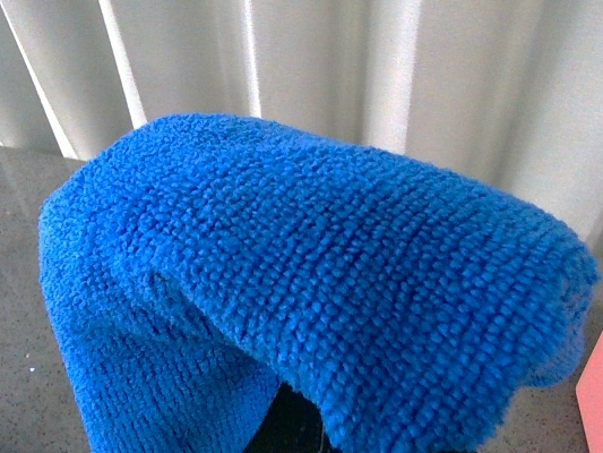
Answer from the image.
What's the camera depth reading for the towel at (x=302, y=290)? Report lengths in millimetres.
about 67 mm
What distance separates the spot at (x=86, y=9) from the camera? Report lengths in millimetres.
about 518 mm
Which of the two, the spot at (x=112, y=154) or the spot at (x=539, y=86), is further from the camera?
the spot at (x=539, y=86)
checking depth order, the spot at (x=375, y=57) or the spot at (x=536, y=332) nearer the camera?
the spot at (x=536, y=332)
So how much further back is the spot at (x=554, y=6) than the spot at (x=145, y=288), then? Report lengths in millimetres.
about 314 mm
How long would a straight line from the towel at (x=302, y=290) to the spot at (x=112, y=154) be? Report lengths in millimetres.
about 55 mm
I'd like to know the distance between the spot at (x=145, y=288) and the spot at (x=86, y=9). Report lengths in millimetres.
about 562 mm
